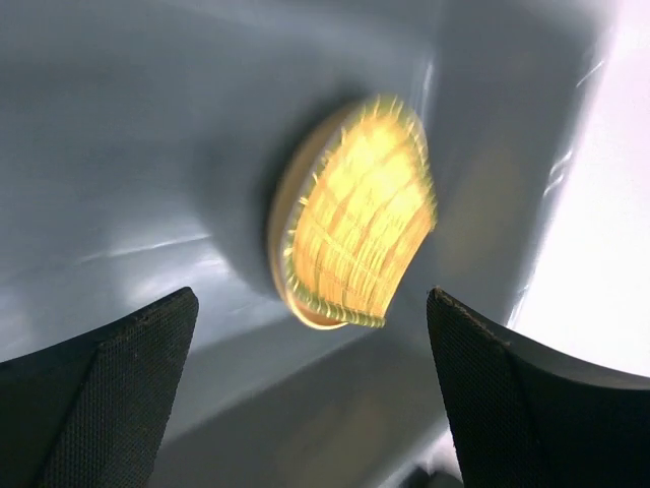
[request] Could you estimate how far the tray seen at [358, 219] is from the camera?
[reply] 35.2 cm.
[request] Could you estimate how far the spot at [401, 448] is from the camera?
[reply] 33.1 cm.
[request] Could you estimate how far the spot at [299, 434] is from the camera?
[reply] 33.0 cm.
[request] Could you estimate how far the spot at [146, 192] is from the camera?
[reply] 23.8 cm.
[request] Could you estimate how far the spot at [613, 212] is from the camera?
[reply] 52.3 cm.
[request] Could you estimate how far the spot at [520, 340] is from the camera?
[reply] 9.3 cm.
